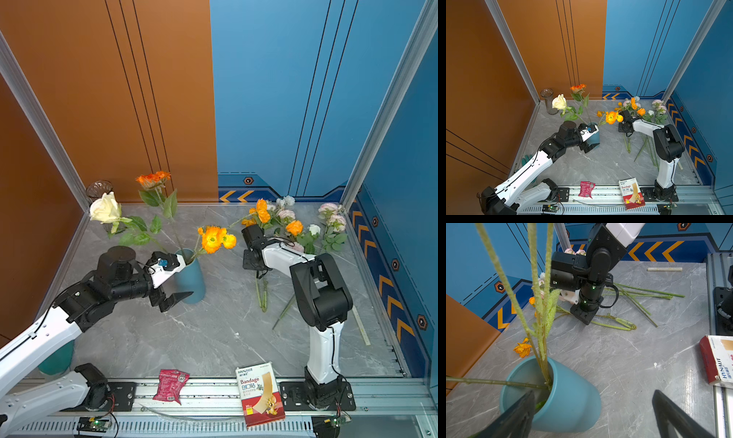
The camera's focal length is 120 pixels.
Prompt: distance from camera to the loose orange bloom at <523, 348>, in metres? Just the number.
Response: 0.416

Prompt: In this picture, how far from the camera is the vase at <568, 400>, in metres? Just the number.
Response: 0.152

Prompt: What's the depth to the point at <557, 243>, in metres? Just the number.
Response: 0.723

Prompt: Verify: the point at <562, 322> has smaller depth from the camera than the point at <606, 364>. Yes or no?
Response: No

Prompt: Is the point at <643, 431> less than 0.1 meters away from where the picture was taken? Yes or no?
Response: No

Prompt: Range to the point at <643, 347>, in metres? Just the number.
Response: 0.350

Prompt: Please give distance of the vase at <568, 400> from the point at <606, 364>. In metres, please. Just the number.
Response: 0.214

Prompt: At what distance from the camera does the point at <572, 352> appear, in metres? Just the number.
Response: 0.398

